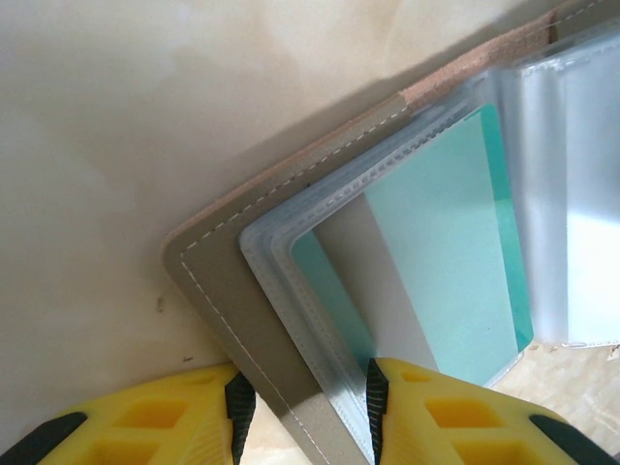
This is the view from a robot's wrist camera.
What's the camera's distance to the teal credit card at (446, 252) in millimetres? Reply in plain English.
Relative to the camera, the teal credit card at (446, 252) sits at a depth of 91 mm.
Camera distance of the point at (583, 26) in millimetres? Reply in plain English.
The range from the camera to the point at (583, 26) is 100 mm.
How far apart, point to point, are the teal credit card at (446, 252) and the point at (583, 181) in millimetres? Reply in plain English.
Taking depth into account, the teal credit card at (446, 252) and the point at (583, 181) are 40 mm apart.
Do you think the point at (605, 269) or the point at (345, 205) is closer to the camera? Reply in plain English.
Depth-wise, of the point at (605, 269) and the point at (345, 205), the nearer is the point at (345, 205).
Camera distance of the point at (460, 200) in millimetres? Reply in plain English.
Relative to the camera, the point at (460, 200) sits at a depth of 88 mm.
